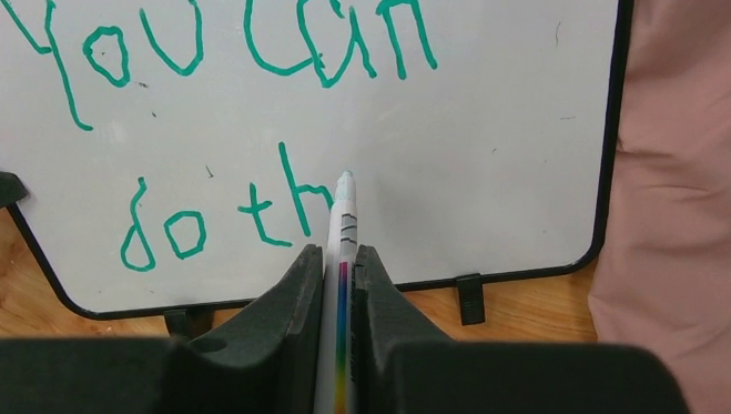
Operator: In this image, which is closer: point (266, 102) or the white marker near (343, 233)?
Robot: the white marker near (343, 233)
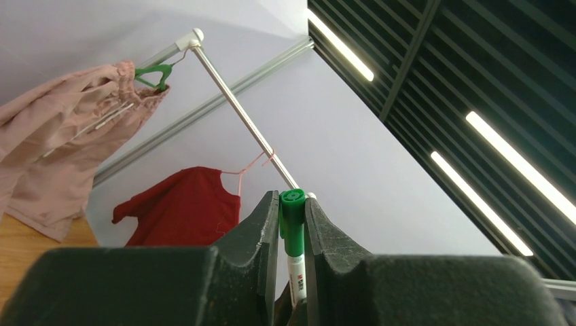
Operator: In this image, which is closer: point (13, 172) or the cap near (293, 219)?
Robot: the cap near (293, 219)
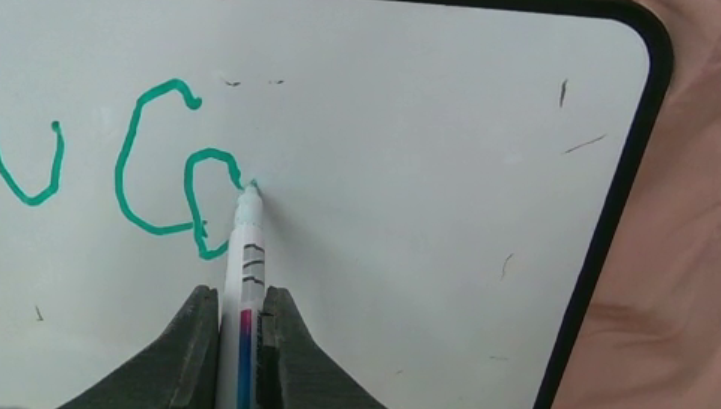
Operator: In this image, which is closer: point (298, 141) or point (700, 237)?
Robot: point (298, 141)
